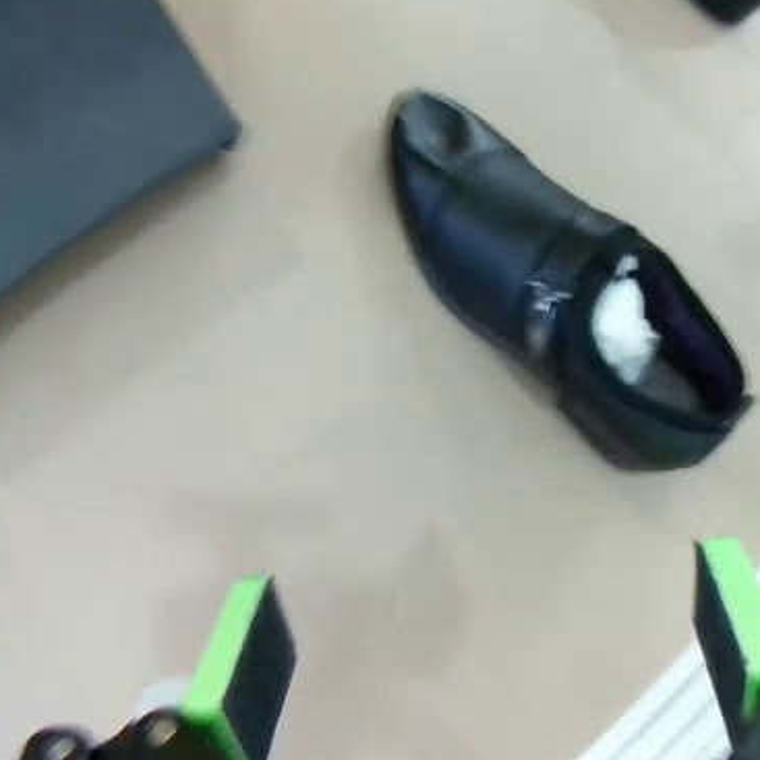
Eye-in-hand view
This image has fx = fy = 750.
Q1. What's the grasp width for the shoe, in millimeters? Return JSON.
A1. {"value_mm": 97}

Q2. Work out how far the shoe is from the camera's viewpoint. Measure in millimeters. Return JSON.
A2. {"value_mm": 376}

